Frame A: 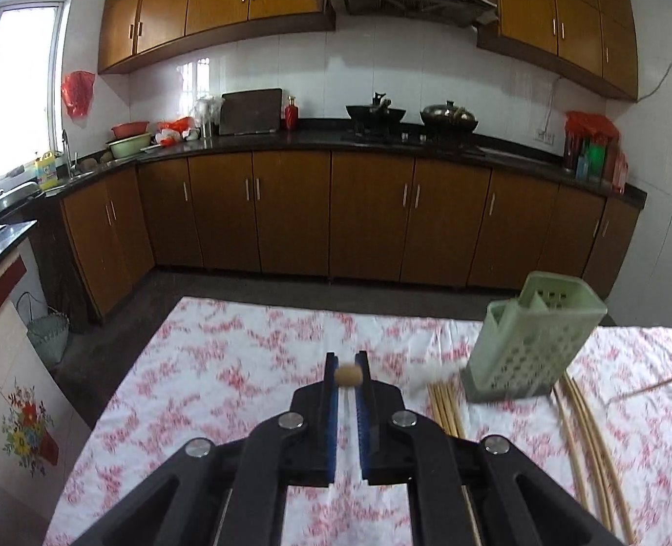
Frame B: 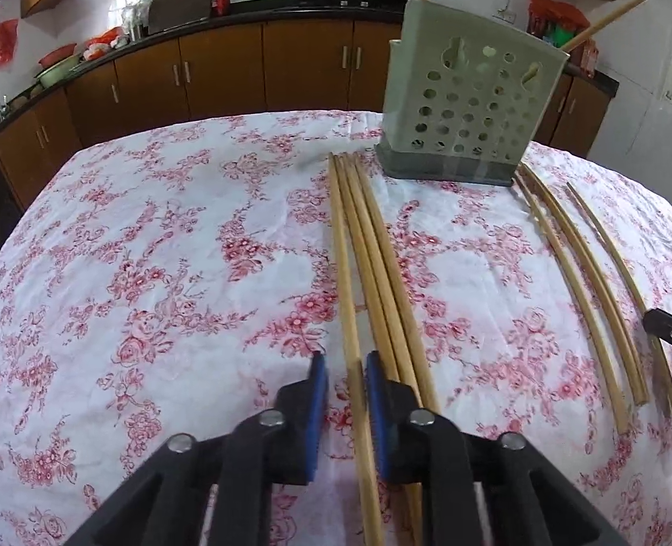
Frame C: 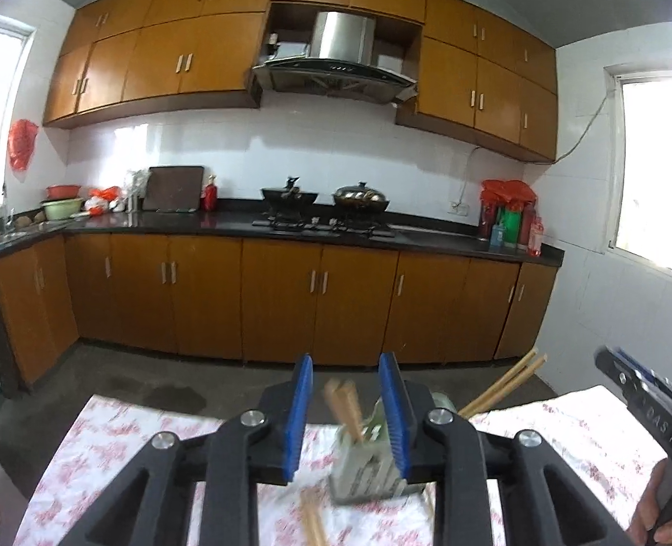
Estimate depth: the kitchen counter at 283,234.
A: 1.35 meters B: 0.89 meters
A
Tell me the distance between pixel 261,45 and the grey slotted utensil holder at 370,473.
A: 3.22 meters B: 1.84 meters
B
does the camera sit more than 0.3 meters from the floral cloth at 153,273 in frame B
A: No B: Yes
A
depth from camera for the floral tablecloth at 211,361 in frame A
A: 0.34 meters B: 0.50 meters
A
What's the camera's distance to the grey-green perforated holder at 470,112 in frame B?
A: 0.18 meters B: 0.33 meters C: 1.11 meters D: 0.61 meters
A
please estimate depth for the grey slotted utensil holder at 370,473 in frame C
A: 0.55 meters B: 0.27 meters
B
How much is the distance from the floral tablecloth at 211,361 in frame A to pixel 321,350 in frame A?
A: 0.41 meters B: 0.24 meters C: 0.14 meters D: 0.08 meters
C
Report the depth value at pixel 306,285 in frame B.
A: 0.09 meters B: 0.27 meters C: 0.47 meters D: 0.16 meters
D
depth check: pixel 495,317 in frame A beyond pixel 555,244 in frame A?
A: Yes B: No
B
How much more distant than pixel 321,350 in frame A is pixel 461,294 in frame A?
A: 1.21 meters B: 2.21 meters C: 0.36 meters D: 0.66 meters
A
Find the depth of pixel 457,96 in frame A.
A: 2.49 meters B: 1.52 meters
B
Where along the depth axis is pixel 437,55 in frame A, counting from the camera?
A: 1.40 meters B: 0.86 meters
A
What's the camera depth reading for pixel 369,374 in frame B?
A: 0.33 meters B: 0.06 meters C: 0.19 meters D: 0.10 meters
D
